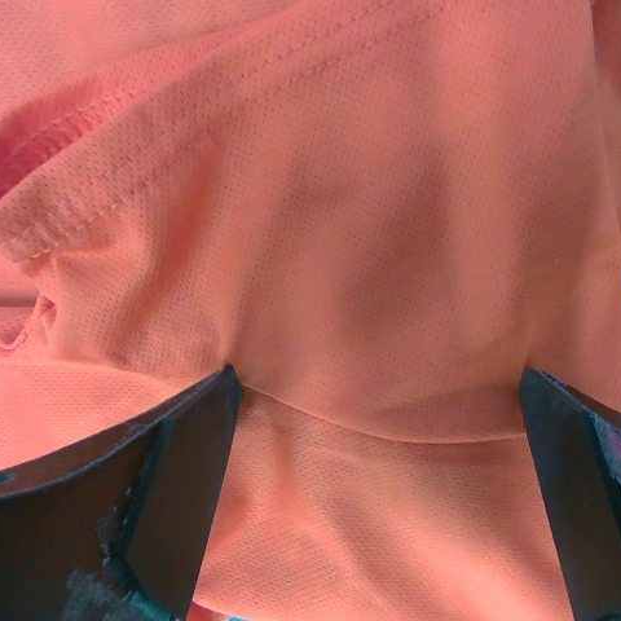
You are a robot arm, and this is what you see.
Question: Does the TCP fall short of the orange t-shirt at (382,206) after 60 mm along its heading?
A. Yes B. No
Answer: B

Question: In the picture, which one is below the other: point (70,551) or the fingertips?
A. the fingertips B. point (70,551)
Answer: B

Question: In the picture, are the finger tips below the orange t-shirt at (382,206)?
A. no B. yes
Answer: B

